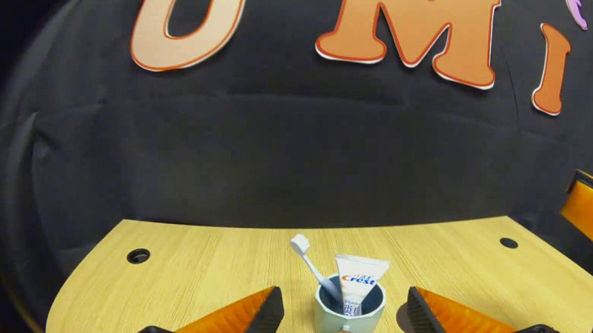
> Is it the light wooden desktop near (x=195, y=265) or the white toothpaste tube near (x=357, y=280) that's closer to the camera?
the white toothpaste tube
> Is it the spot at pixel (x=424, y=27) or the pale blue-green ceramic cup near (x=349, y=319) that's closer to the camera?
the pale blue-green ceramic cup near (x=349, y=319)
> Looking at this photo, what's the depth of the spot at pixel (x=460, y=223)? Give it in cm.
~54.4 cm
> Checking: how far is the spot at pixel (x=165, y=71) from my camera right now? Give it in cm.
~41.1 cm
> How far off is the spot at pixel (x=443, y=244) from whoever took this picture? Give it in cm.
~46.8 cm
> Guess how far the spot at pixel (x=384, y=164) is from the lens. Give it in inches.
~18.8 in
